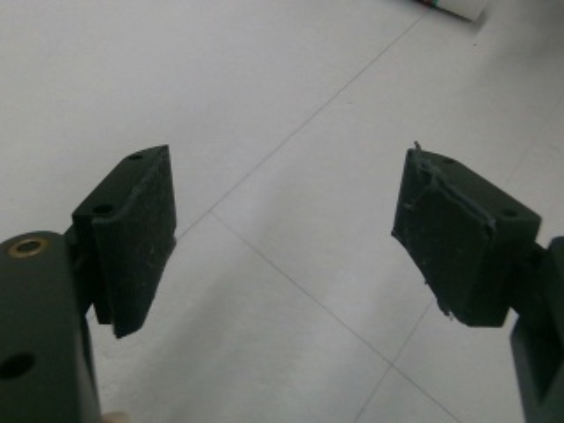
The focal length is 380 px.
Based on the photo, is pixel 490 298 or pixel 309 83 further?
pixel 309 83

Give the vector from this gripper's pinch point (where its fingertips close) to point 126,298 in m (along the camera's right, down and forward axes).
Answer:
(-0.032, 0.023, -0.027)

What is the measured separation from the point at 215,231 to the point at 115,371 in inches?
2.45

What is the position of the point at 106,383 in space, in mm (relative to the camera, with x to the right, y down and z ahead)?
(-59, 58, 125)

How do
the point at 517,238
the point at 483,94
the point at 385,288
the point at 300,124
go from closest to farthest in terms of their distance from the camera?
the point at 517,238, the point at 385,288, the point at 300,124, the point at 483,94

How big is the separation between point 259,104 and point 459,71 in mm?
117

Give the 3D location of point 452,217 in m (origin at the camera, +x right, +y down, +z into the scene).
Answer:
(0.038, 0.001, 0.087)

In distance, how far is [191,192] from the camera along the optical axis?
164 millimetres

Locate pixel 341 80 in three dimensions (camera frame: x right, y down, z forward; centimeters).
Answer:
(3.1, -7.0, 20.7)

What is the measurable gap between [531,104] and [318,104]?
0.12 meters

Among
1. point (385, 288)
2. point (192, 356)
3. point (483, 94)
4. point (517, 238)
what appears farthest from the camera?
point (483, 94)

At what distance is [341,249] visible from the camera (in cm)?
16.0

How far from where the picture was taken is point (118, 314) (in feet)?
0.27

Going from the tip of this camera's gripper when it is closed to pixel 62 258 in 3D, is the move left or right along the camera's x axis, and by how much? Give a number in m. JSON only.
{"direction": "left", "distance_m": 0.041}

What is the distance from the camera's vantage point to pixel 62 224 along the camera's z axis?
14.9 centimetres

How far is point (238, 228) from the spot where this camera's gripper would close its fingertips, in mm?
55

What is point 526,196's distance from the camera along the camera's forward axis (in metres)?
0.18

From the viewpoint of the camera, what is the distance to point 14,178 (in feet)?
0.51

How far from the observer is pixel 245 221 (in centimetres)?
16.1

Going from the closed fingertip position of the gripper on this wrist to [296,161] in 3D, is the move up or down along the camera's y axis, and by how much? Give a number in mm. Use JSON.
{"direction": "up", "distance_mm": 19}

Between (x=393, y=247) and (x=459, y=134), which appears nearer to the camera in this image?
(x=393, y=247)

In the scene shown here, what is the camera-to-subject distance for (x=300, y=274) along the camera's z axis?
153mm

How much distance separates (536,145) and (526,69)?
5.7 centimetres

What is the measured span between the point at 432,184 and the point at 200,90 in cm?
13.6

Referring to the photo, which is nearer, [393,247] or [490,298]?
[490,298]

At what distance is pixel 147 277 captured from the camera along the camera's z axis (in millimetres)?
87

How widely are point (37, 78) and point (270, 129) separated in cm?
11.9
